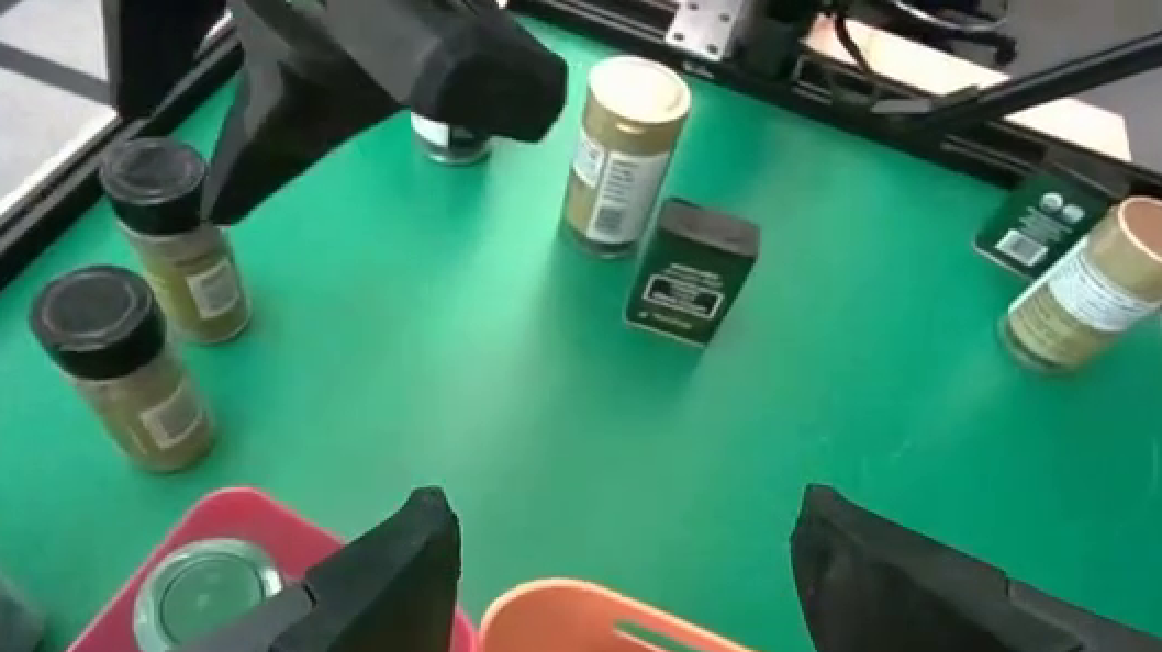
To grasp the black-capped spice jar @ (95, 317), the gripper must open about 42 mm.
